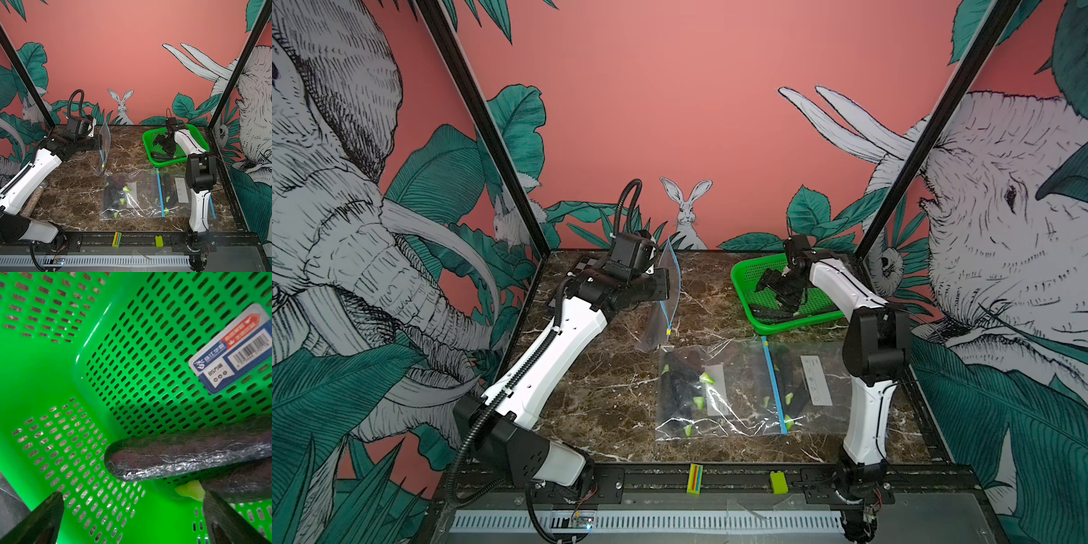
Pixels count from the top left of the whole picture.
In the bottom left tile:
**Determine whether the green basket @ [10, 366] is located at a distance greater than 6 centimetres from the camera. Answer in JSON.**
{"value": true}

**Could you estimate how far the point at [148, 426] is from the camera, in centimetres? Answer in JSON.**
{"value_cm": 16.7}

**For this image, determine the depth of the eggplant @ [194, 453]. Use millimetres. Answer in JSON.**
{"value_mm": 119}

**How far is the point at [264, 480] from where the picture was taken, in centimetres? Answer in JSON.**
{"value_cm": 10.9}

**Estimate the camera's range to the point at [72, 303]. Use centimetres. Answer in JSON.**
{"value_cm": 12.3}

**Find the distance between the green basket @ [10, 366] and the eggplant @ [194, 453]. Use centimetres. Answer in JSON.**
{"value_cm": 15.9}

